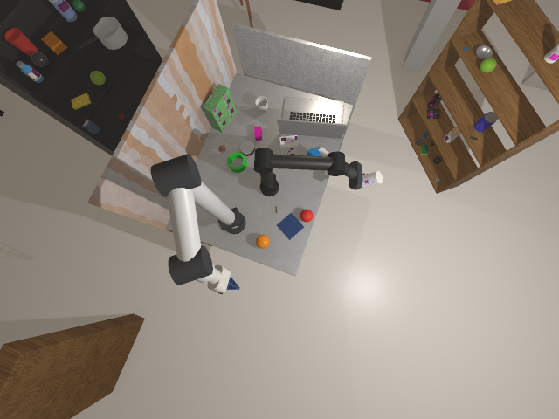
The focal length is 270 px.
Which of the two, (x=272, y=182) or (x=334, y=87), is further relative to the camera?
(x=334, y=87)

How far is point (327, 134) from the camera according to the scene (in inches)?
59.66

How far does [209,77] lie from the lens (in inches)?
56.09

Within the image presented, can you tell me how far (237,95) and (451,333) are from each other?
230.7 centimetres

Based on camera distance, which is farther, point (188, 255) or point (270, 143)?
point (270, 143)

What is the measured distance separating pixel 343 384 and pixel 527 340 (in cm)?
141.6

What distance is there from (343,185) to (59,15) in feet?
7.196

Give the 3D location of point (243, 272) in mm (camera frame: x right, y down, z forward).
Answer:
(-303, 529, 2279)

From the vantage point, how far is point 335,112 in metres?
1.591

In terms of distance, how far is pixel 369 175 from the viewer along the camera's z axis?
1313 mm

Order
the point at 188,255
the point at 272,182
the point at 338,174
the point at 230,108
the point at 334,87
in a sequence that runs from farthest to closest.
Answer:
the point at 334,87, the point at 230,108, the point at 272,182, the point at 338,174, the point at 188,255

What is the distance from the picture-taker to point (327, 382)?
2052mm

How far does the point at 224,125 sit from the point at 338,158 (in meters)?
0.763

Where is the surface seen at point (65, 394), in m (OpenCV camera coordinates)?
(-1.257, 1.083, 1.600)

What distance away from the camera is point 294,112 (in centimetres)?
160.5

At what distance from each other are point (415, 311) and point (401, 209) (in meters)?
0.823

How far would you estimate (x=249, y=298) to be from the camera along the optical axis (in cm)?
222.7

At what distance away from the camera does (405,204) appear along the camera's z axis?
233.5 cm

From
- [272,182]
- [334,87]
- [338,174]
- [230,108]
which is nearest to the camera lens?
[338,174]

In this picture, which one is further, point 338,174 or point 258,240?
point 258,240

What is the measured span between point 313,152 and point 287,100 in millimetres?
409

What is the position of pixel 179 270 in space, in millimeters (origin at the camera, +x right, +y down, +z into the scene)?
(-286, 174, 781)

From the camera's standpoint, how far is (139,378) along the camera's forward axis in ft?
7.003
